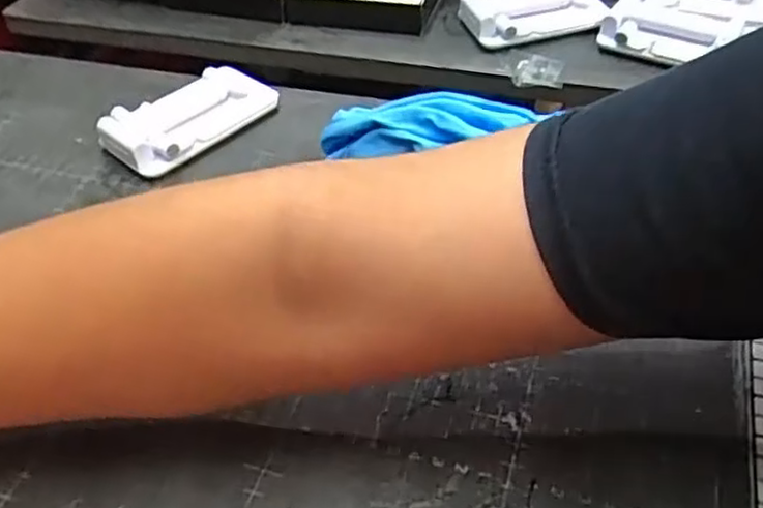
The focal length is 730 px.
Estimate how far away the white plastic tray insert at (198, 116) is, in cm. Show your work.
Edge pixels: (113, 157), (257, 80)
Real span ≈ 11.0 cm
Span in the image = sqrt((257 - 113)^2 + (157 - 80)^2) = 163 px
Distance from the camera = focal length * real span / span in the image = 730 * 11.0 / 163 = 49.3 cm
